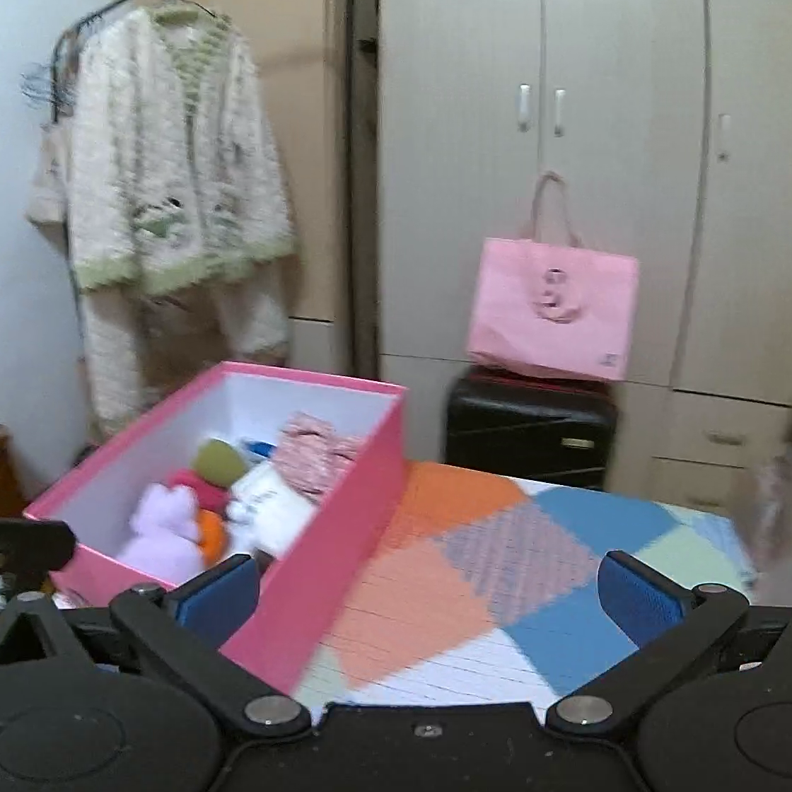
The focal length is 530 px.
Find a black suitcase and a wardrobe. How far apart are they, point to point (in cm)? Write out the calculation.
Black suitcase: pixel (508, 425), depth ≈ 102.6 cm
Wardrobe: pixel (673, 80), depth ≈ 81.0 cm
Offset across the image ≈ 78.7 cm
Depth offset = 102.6 − 81.0 = 21.6 cm
Straight-line distance = √(offset across the image² + depth offset²) = √(78.7² + 21.6²) = 81.6 cm
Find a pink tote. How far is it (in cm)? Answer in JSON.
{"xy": [551, 313], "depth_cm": 100.8}
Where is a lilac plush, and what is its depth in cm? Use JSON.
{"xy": [162, 549], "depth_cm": 36.8}
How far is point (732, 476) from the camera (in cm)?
120.3
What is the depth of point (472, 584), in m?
0.42
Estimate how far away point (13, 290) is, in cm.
112.8
